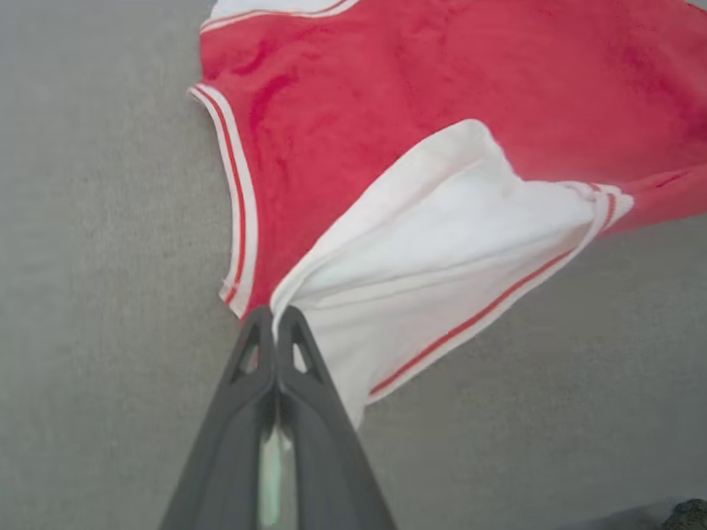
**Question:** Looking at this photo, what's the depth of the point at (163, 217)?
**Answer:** roughly 24.4 centimetres

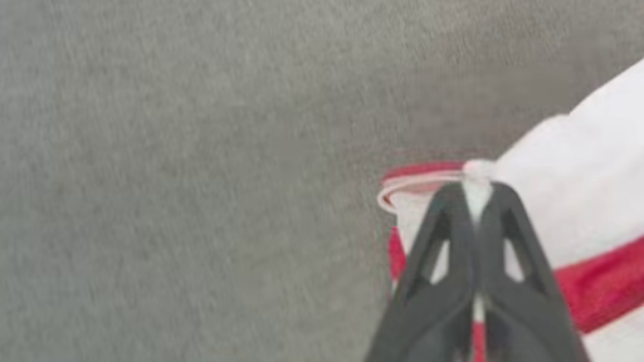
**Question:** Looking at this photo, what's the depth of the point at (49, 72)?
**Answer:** roughly 27.9 centimetres

